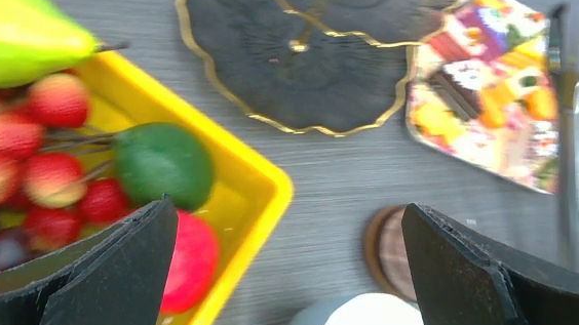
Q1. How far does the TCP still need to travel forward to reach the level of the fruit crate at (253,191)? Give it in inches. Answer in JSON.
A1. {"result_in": 5}

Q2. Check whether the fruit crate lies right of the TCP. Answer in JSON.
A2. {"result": false}

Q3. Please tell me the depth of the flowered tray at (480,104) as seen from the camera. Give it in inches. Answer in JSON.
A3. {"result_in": 18}

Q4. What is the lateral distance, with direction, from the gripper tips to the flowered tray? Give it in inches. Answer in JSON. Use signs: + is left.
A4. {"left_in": -8}

